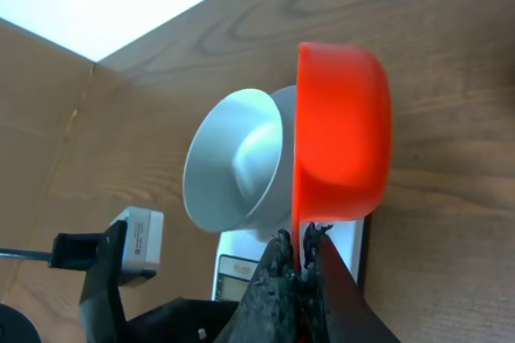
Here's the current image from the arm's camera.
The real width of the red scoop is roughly 24 millimeters.
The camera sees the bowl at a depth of 359 millimeters.
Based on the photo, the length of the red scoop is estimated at 47 millimeters.
